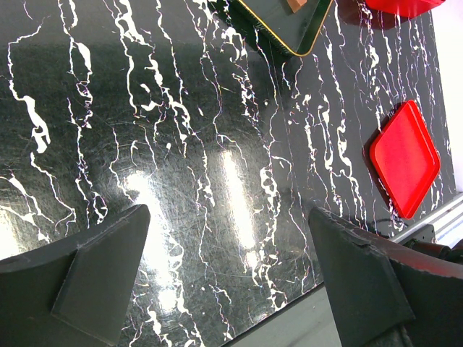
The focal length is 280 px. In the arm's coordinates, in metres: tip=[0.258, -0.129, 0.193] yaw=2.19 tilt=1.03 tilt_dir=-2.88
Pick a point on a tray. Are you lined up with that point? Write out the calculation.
Tray: pixel (293, 32)
Spot straight below the gripper: (143, 201)
Gap right in the image ≈ 0.207 m
Gap up in the image ≈ 0.252 m
Image right, in the arm's axes = (cos(yaw), sin(yaw)) = (cos(2.19), sin(2.19)) = (-0.580, 0.814)
Image up, in the arm's axes = (-sin(yaw), cos(yaw)) = (-0.814, -0.580)
Move = gap right × image right + gap up × image up = 0.207 × (-0.580, 0.814) + 0.252 × (-0.814, -0.580) = (-0.325, 0.022) m
Target = tip + move = (0.258, -0.129) + (-0.325, 0.022) = (-0.067, -0.107) m
Distance to move = √((-0.325)² + 0.022²) = 0.326 m
Lined up (within 0.02 m)? 0.326 ≥ 0.02, so no
